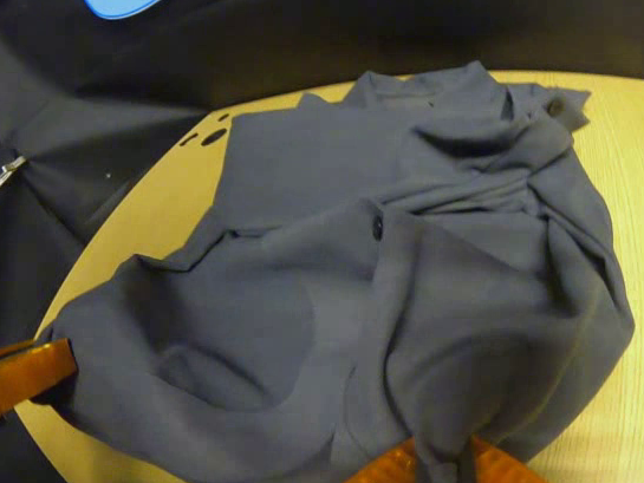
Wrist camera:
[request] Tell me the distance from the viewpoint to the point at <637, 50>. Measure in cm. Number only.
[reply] 31.3
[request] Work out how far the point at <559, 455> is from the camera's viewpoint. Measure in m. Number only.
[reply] 0.142
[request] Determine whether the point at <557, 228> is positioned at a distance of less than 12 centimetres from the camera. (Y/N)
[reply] N.
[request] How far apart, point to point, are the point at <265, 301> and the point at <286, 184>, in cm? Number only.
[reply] 14.7
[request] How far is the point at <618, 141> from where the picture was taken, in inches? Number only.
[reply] 11.4
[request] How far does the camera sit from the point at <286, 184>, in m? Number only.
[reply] 0.387
